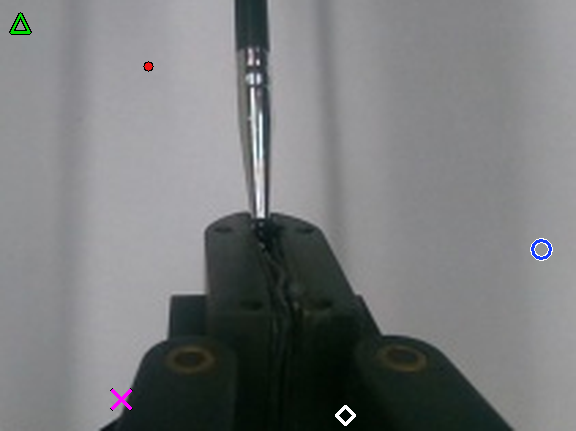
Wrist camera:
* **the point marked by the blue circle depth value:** 23.0 cm.
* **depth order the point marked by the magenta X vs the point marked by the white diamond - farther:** The point marked by the magenta X.
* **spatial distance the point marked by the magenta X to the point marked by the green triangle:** 14.2 cm.
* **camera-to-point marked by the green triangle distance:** 20.6 cm.
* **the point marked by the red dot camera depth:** 21.2 cm.
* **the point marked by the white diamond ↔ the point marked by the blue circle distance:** 17.5 cm.
